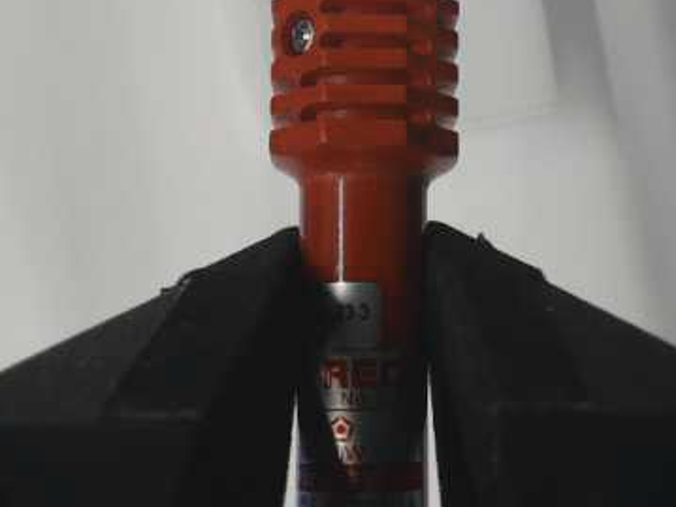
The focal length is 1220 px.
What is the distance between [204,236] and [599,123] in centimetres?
8.4

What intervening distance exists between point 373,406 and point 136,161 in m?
0.119

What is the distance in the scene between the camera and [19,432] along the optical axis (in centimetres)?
8.1

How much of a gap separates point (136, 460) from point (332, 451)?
7.0 cm

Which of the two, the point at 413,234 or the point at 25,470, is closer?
the point at 25,470

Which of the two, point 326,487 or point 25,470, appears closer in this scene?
point 25,470

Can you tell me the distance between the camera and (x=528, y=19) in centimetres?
23.2

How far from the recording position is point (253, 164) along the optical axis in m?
0.250

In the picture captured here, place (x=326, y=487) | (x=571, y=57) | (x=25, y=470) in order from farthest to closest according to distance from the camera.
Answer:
(x=571, y=57), (x=326, y=487), (x=25, y=470)

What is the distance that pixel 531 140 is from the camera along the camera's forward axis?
0.249 m

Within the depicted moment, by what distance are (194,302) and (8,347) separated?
0.146m

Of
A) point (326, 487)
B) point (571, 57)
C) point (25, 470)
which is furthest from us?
point (571, 57)

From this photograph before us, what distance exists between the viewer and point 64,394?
9.1cm

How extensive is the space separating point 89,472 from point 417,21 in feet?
0.294

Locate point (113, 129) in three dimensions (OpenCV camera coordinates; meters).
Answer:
(-0.046, -0.025, 0.250)

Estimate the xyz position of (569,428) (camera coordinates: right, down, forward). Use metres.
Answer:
(0.015, 0.012, 0.081)

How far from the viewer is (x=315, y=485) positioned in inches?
5.79

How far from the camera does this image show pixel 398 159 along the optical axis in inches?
5.86

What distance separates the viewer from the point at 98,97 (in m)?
0.250

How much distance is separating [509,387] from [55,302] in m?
0.176

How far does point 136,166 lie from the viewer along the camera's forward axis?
25.0cm

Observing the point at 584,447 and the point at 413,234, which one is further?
the point at 413,234

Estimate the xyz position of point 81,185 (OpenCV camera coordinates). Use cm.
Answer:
(-5.2, -1.4, 25.0)
